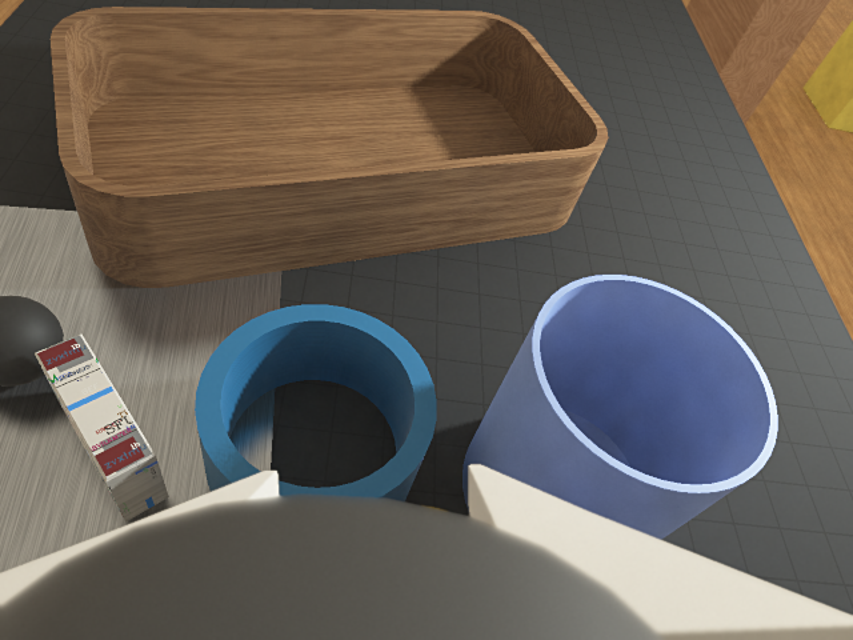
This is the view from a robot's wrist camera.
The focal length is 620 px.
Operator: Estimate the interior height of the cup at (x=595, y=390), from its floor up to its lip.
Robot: 10 centimetres
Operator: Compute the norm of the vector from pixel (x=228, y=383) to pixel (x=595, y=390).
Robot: 17 centimetres
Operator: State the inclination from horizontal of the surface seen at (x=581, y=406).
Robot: 89 deg
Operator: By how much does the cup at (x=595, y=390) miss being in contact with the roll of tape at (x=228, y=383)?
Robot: 2 centimetres
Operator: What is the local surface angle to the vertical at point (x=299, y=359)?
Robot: 0 deg
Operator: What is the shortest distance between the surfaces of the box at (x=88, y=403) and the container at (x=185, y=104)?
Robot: 6 centimetres
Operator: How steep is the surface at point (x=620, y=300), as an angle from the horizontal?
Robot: 90 deg
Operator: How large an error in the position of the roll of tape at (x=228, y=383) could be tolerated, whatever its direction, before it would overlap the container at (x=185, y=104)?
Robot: 6 centimetres
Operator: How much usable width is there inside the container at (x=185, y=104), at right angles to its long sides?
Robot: 15 centimetres
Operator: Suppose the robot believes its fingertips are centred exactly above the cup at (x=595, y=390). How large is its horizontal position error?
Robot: 12 centimetres
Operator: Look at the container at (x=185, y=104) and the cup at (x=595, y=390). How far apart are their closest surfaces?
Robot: 11 centimetres
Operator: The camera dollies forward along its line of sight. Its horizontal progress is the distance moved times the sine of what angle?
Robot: 40 deg
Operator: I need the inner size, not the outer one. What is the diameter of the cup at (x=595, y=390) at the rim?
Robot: 8 centimetres
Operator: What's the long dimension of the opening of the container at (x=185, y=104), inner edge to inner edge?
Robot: 29 centimetres
